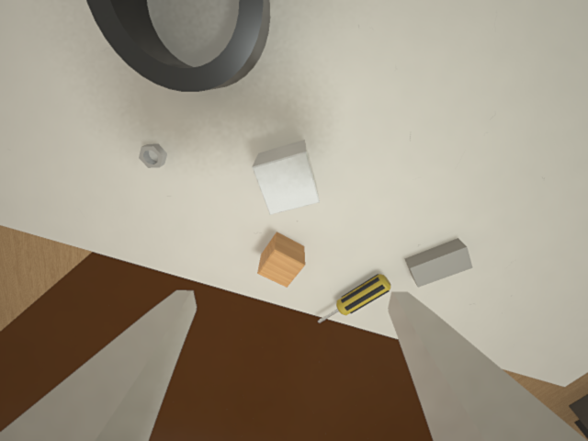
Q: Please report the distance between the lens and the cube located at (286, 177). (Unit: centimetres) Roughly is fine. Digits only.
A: 21
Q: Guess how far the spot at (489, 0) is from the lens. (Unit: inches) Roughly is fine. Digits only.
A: 8
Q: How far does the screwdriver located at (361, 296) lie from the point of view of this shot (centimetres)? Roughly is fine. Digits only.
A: 31
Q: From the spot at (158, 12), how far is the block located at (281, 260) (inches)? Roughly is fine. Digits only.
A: 9
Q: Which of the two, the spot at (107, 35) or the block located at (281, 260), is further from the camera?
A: block located at (281, 260)
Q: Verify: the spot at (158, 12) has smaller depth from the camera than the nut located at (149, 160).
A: Yes
